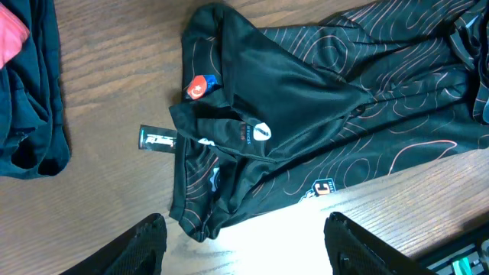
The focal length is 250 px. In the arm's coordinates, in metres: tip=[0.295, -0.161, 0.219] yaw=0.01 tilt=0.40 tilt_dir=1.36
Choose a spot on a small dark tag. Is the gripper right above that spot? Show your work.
Small dark tag: pixel (157, 137)
Where the gripper would land: (229, 155)
Offset right in the picture ≈ -0.091 m
Offset up in the picture ≈ 0.019 m
Picture right, in the arm's axes = (cos(yaw), sin(yaw)) = (cos(0.01), sin(0.01)) = (1.000, 0.010)
Picture up, in the arm's axes = (-sin(yaw), cos(yaw)) = (-0.010, 1.000)
Move = offset right * picture right + offset up * picture up = -0.091 * (1.000, 0.010) + 0.019 * (-0.010, 1.000) = (-0.091, 0.018) m
Goal = tip + move = (0.295, -0.161) + (-0.091, 0.018) = (0.204, -0.143) m
Length of the move = sqrt((-0.091)^2 + 0.018^2) = 0.093 m
Lined up (within 0.02 m)? 0.093 >= 0.02, so no
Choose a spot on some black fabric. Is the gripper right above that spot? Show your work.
Black fabric: pixel (34, 152)
Where the gripper would land: (229, 155)
Offset right in the picture ≈ -0.216 m
Offset up in the picture ≈ 0.004 m
Picture right, in the arm's axes = (cos(yaw), sin(yaw)) = (cos(0.01), sin(0.01)) = (1.000, 0.010)
Picture up, in the arm's axes = (-sin(yaw), cos(yaw)) = (-0.010, 1.000)
Move = offset right * picture right + offset up * picture up = -0.216 * (1.000, 0.010) + 0.004 * (-0.010, 1.000) = (-0.216, 0.002) m
Goal = tip + move = (0.295, -0.161) + (-0.216, 0.002) = (0.079, -0.159) m
Length of the move = sqrt((-0.216)^2 + 0.002^2) = 0.216 m
Lined up (within 0.02 m)? 0.216 >= 0.02, so no
